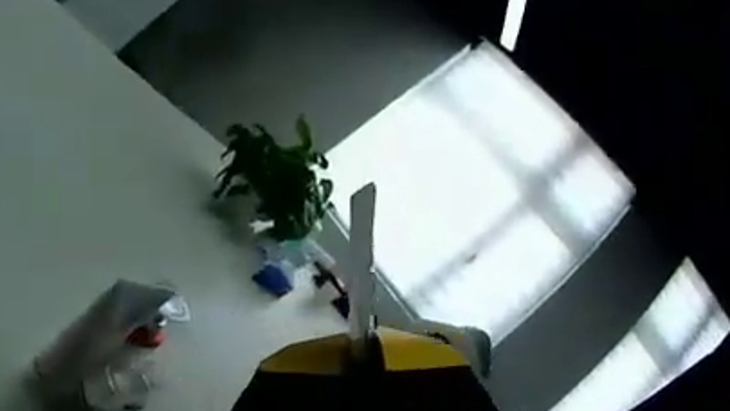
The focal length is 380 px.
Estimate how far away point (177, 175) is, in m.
0.946
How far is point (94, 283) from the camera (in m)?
0.387
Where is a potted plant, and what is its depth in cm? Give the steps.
Location: (269, 173)
Endpoints: (265, 130), (280, 244)
Span in pixels = sqrt((280 - 265)**2 + (244 - 130)**2) = 115 px
Physical span ~ 34.9 cm
Depth = focal length * physical span / span in pixels = 380 * 34.9 / 115 = 115.3 cm
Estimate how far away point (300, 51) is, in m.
3.066
